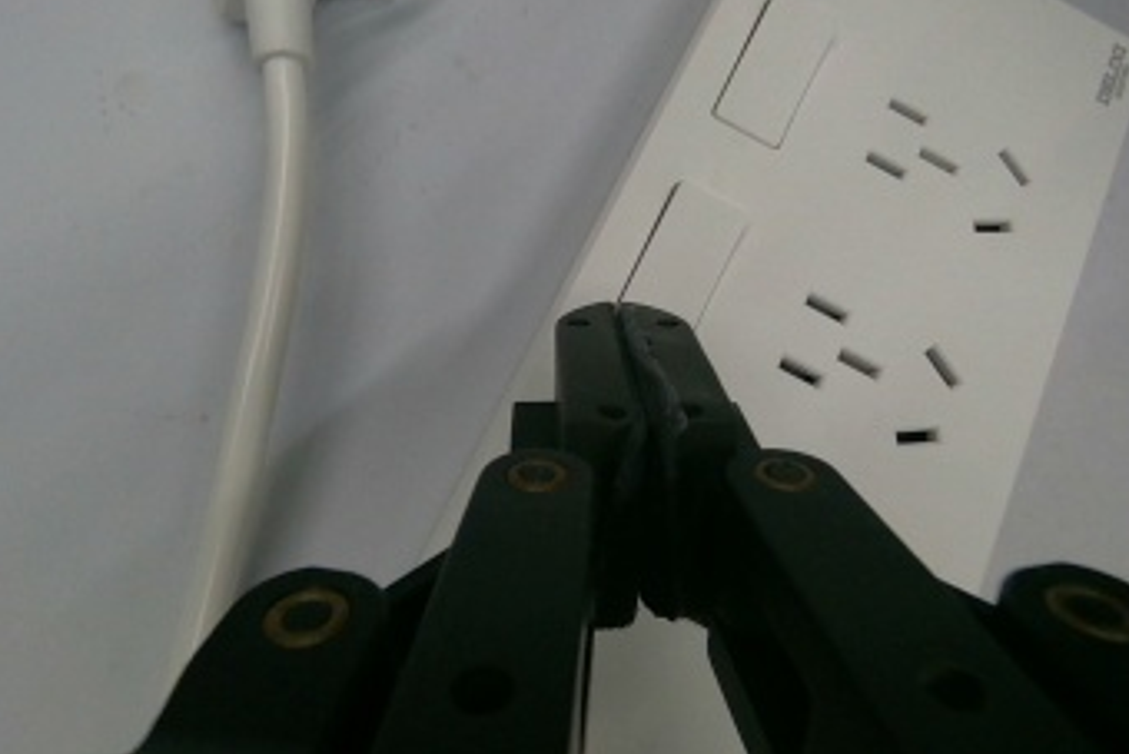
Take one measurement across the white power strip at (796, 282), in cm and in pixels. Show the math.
Physical span ≈ 8.6 cm
Edge pixels: (602, 220), (1048, 363)
Apparent span = sqrt((1048 - 602)^2 + (363 - 220)^2) = 468 px
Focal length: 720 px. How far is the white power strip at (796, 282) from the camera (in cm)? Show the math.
Depth = focal length * physical span / apparent span = 720 * 8.6 / 468 = 13.2 cm
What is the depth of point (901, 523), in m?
0.123
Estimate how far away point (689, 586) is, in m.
0.079
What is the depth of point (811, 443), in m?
0.123
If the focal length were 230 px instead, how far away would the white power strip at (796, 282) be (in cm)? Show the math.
Depth = focal length * physical span / apparent span = 230 * 8.6 / 468 = 4.2 cm
